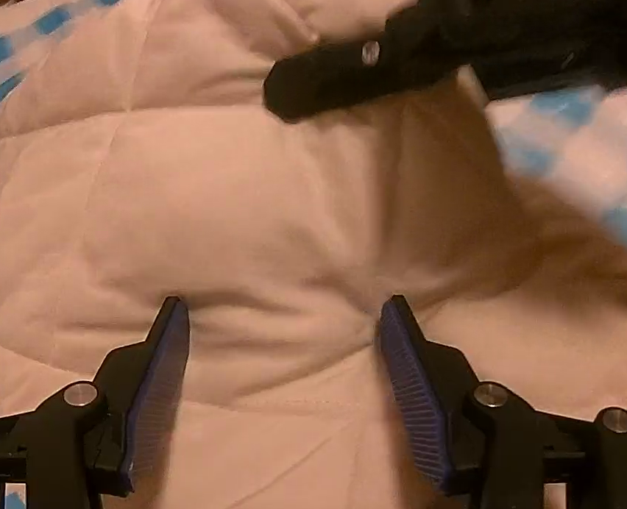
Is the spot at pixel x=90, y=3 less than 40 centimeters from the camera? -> No.
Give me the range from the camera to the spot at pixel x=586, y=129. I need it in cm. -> About 33.8 centimeters.
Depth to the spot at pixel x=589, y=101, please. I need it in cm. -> About 36.2 centimeters.
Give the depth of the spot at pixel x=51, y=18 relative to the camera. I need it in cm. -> About 57.3 centimeters.
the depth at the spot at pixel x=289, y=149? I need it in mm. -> About 134 millimeters.
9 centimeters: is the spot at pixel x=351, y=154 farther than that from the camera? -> Yes.
